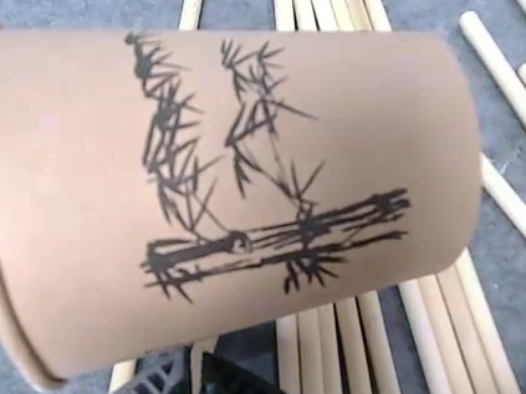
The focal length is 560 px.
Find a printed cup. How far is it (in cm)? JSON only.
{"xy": [213, 185], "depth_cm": 7.9}
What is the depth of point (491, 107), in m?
0.177
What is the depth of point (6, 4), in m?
0.176
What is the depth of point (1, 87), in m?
0.075
